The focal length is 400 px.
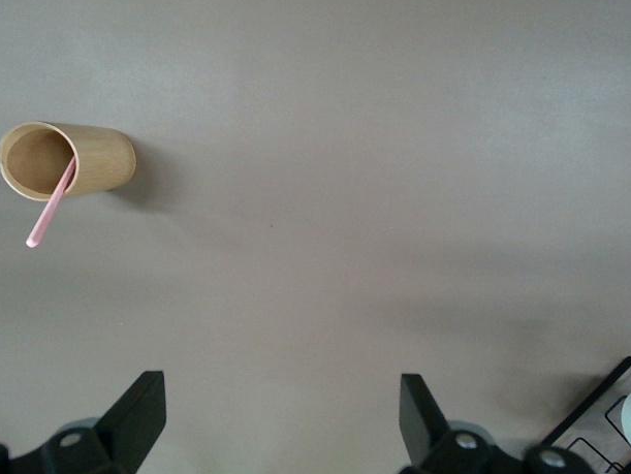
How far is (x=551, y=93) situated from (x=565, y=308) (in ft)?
0.943

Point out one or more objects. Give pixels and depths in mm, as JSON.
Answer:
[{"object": "chopstick", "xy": [51, 206], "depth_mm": 376}]

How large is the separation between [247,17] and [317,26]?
8.6 centimetres

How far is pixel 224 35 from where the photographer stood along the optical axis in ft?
1.587

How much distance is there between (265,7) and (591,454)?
0.767m

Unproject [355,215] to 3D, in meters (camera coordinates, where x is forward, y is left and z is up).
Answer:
(0.529, -0.053, 0.029)

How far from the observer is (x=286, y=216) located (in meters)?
0.531

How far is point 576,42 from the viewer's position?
1.564ft

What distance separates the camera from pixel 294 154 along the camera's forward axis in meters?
0.514

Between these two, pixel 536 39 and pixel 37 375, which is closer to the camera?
pixel 536 39

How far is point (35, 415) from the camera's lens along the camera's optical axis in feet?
2.004

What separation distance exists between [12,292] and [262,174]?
404mm

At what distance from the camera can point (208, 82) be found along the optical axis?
49.6cm

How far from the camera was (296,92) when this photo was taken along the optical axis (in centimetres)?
49.6

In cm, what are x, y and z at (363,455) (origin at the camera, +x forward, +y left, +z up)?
(61.1, -7.3, -33.7)

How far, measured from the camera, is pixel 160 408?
0.472ft

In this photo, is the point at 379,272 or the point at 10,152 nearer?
the point at 10,152

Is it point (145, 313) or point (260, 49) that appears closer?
point (260, 49)
